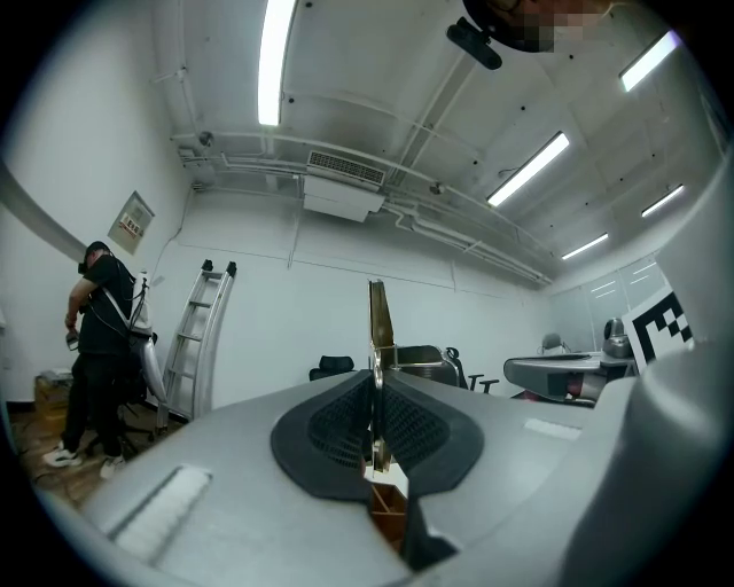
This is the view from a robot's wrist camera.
Report the point-to-point distance between the spot at (301,279) and the spot at (227,291). (Unit: metres)
Estimated: 3.07 m.

Please verify whether the lens is less than 7 m from the spot at (523,311).
No

What's the camera depth reading for the spot at (365,140)? (Unit: metres)
Roughly 6.06 m.

The spot at (301,279) is how far from the camera? (Unit: metres)
7.05 m.

Next: the spot at (286,253) or the spot at (483,267), which is closer to the camera?
I'd say the spot at (286,253).

